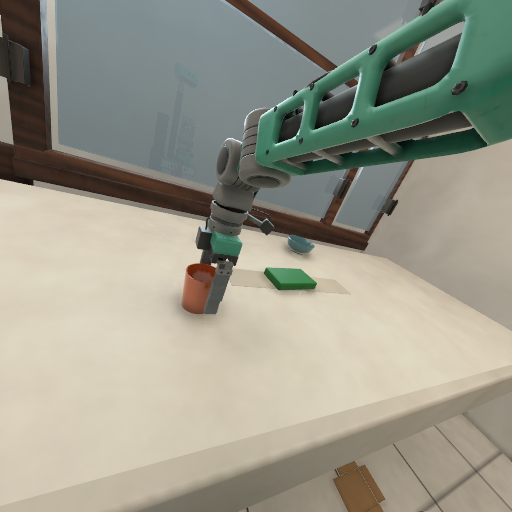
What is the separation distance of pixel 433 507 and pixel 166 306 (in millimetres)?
1651

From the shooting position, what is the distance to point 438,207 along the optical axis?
1983 millimetres

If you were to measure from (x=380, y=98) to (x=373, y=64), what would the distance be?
0.021 m

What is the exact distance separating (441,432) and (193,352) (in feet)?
6.623

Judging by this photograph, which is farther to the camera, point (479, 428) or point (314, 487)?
point (479, 428)

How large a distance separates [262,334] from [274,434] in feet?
0.623

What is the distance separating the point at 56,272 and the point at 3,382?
0.797 feet

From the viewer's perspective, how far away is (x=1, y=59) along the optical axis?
25.15 inches

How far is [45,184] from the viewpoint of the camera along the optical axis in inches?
52.22

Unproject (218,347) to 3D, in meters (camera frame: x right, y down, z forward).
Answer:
(-0.071, 0.174, 0.407)

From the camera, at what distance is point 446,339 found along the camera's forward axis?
2.482 feet

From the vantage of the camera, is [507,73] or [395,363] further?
[395,363]

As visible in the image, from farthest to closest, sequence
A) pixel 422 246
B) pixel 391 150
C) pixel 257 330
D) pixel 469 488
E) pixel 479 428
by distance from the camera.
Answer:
pixel 422 246 → pixel 479 428 → pixel 469 488 → pixel 257 330 → pixel 391 150

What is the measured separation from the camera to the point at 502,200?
5.325ft

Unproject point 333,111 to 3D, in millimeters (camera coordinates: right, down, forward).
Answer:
(64, -119, 177)

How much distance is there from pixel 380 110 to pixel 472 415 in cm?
250.7

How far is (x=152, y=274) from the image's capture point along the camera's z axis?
1.771ft

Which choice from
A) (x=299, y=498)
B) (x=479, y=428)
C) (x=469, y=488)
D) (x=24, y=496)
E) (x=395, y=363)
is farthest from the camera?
(x=479, y=428)

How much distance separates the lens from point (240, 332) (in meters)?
0.460

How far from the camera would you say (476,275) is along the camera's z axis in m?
1.696

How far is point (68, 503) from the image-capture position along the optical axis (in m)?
0.197

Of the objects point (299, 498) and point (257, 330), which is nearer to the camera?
point (257, 330)

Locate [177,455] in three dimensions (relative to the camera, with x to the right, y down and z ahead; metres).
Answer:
(-0.092, 0.234, 0.251)
